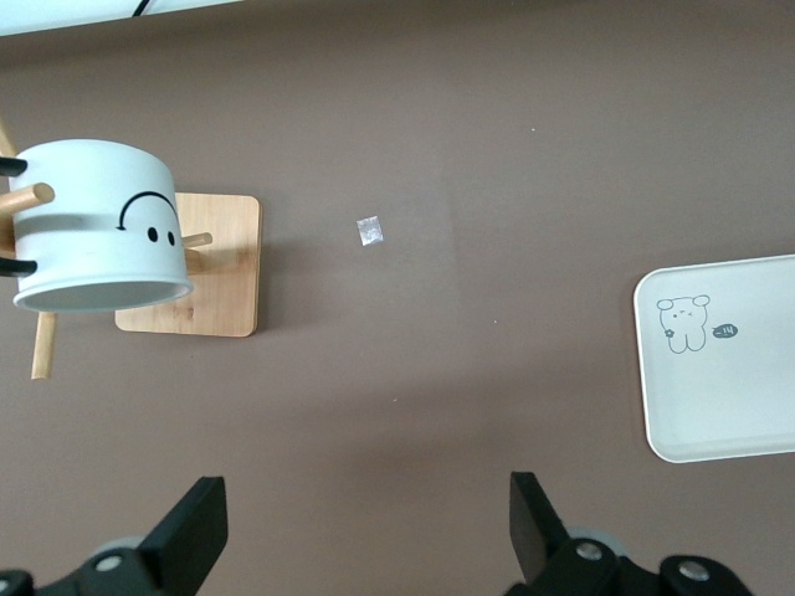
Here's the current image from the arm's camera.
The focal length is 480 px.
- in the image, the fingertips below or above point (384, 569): Above.
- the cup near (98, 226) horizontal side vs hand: Left.
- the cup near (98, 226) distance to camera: 0.266 meters.
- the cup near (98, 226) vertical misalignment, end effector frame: Up by 0.096 meters.
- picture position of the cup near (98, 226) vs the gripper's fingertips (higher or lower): Higher.
